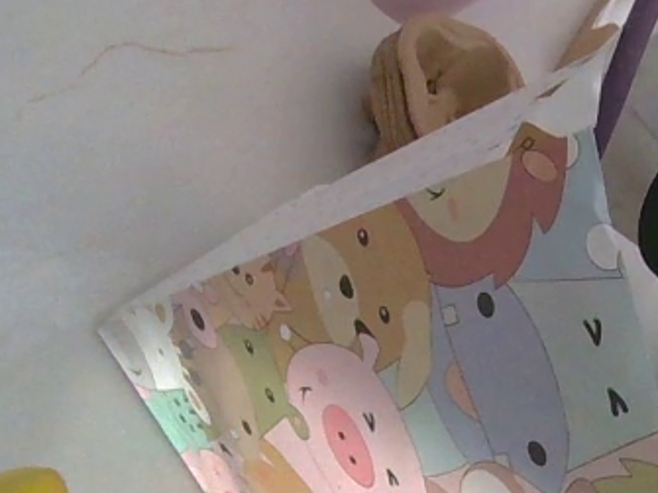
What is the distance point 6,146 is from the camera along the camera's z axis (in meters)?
0.362

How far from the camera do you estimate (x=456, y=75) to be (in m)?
0.484

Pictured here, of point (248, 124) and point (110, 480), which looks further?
point (248, 124)

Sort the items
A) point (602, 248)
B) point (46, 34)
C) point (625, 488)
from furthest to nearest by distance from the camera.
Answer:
point (46, 34), point (625, 488), point (602, 248)

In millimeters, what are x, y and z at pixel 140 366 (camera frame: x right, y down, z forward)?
(-78, 50, 344)

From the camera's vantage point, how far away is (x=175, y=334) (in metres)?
0.297

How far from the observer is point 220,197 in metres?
0.417

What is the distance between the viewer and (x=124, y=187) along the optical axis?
388mm

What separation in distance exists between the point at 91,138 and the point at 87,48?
4.7 cm

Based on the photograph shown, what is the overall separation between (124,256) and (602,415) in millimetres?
274

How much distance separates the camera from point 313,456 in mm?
262

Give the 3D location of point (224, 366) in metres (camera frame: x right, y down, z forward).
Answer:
(-0.035, 0.042, 0.279)

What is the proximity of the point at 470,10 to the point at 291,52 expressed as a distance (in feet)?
0.614

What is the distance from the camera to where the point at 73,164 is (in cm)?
37.7

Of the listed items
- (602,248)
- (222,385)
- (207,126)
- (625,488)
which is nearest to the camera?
(602,248)

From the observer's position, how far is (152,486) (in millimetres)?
361

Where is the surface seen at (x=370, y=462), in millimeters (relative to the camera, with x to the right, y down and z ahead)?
(13, 65, 234)

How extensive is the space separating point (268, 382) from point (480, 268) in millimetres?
115

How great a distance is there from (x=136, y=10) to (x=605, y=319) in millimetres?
343

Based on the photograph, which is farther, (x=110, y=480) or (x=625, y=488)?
(x=110, y=480)

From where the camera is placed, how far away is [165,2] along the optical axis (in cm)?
42.8

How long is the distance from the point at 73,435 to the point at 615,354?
0.267 metres

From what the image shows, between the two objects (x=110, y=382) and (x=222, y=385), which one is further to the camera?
(x=110, y=382)
